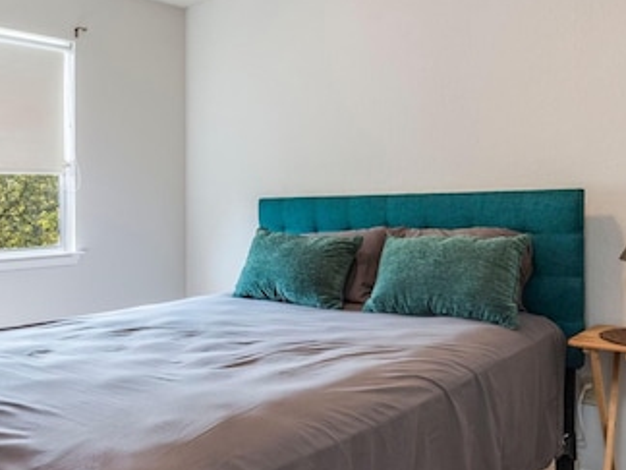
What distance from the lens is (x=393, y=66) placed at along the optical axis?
3376 mm

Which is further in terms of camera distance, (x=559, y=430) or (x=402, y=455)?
(x=559, y=430)

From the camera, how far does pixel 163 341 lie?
219cm

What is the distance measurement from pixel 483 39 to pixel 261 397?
218 cm

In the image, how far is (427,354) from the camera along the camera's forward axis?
6.72 feet

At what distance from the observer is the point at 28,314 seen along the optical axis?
3566 mm

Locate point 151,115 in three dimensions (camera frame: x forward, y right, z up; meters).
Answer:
(4.19, -1.08, 0.80)

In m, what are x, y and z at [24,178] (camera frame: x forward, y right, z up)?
(3.63, -1.69, 0.33)

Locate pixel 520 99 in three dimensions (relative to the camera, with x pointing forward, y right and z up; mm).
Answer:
(2992, 916, 609)

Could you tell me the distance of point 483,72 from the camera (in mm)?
3085

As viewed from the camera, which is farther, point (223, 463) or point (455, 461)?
point (455, 461)

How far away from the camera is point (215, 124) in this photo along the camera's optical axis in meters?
4.26

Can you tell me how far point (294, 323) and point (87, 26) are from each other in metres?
2.43

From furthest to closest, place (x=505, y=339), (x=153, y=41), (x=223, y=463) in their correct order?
1. (x=153, y=41)
2. (x=505, y=339)
3. (x=223, y=463)

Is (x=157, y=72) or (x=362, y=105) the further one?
(x=157, y=72)

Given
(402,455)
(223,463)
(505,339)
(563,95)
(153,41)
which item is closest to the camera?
(223,463)

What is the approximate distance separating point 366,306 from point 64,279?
1917 millimetres

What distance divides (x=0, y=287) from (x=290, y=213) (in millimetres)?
1658

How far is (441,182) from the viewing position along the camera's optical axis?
324 cm

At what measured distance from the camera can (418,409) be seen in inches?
69.8

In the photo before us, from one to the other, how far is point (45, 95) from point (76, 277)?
1.09 m

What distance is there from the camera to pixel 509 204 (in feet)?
9.70

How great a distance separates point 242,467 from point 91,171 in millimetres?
2957
